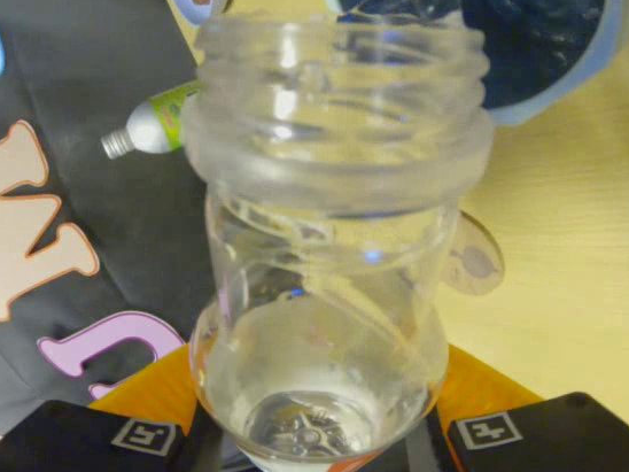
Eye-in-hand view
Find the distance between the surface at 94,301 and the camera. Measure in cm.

~64.3 centimeters.

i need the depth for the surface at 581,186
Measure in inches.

~6.8 inches.

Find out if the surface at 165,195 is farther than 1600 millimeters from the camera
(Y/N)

N.

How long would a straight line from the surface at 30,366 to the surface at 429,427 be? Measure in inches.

~34.9 inches.

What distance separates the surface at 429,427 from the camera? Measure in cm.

~8.5 centimeters.

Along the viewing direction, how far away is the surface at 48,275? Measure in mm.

~598 millimeters.

